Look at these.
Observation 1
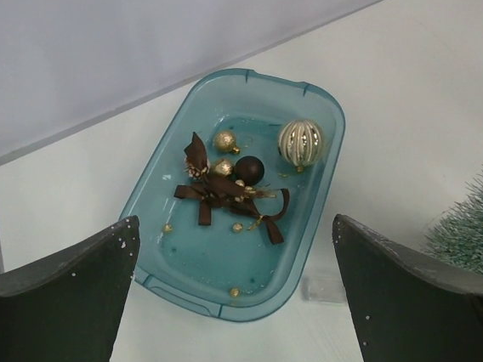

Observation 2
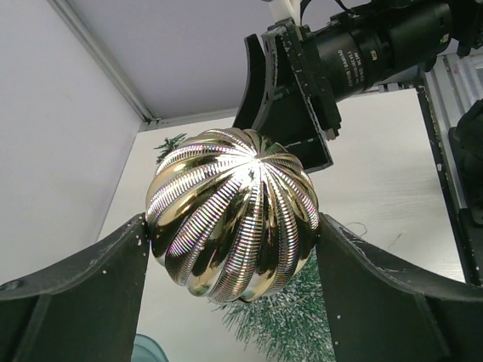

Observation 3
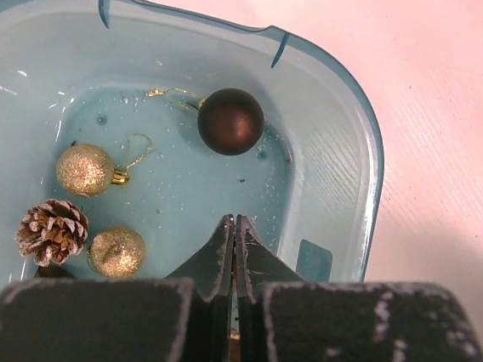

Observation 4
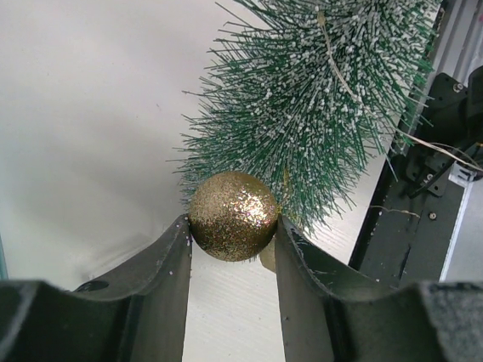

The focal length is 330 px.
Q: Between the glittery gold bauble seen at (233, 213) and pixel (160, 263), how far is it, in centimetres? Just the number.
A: 4.3
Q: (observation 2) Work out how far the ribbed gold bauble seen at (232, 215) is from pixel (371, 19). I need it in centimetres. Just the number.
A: 21.0
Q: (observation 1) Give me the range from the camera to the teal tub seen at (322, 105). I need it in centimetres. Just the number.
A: 51.4
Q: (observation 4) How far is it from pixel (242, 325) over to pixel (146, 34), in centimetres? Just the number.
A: 38.4
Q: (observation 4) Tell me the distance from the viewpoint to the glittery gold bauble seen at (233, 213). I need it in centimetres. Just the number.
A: 12.7
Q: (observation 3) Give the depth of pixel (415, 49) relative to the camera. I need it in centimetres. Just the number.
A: 28.1
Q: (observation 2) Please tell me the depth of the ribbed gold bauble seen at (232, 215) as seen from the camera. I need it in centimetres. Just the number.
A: 12.4
